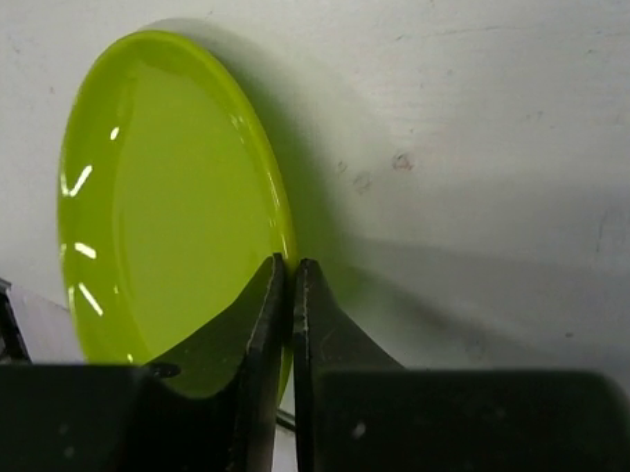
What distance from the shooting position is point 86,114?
21.2cm

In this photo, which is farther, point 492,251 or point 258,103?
point 258,103

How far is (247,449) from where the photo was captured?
60 millimetres

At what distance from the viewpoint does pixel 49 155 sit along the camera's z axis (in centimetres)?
27.6

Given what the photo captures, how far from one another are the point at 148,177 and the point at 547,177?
0.492ft

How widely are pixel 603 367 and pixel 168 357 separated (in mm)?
98

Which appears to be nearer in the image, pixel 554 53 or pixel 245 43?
pixel 554 53

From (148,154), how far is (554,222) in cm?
14.8

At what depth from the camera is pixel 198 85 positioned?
17.3 cm

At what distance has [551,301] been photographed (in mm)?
126

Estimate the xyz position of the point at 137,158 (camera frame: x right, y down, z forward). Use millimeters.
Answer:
(-70, -31, 213)

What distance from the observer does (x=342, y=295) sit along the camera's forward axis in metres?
0.17

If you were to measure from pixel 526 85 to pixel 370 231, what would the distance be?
60 millimetres

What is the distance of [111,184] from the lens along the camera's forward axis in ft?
0.76

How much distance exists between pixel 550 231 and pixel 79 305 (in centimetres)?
21.1

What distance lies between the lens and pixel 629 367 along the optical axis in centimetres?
12.0

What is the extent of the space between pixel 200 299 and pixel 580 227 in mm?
139

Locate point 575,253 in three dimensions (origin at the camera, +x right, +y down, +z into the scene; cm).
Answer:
(5.7, 0.4, 11.8)

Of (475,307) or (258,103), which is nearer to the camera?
(475,307)

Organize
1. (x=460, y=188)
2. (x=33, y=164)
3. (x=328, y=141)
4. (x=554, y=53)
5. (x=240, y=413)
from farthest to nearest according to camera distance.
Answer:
(x=33, y=164), (x=328, y=141), (x=460, y=188), (x=554, y=53), (x=240, y=413)

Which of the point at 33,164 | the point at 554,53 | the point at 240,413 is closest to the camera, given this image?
the point at 240,413

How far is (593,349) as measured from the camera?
0.408 ft

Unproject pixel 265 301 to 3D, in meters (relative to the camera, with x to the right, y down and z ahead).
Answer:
(-0.010, 0.013, 0.107)
